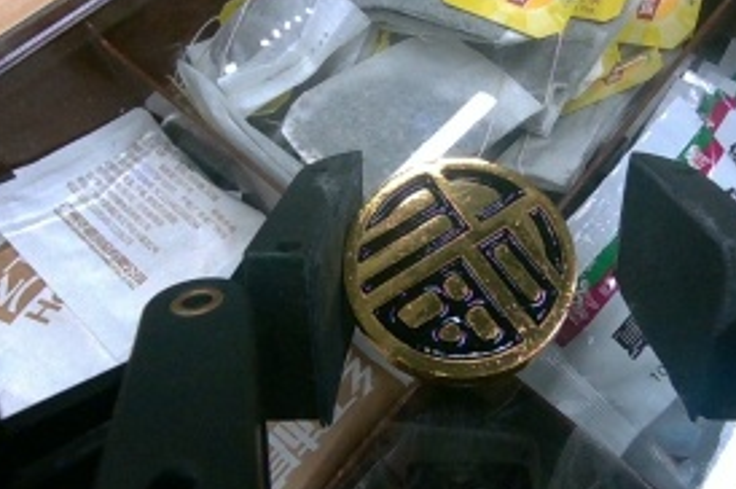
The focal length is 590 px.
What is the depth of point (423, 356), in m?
0.07
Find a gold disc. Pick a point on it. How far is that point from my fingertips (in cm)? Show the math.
Where the fingertips would meet: pixel (490, 219), depth ≈ 11.4 cm
Gold disc: pixel (457, 267), depth ≈ 7.2 cm
Forward = object depth - fingertip depth = 7.2 - 11.4 = -4.2 cm
Right of the fingertips ≈ -0.7 cm
Down from the fingertips ≈ 0.3 cm
Straight-line distance = √(forward² + right² + down²) = √((-4.2)² + (-0.7)² + 0.3²) = 4.3 cm
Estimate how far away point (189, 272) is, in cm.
14.5
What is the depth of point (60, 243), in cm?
14.7
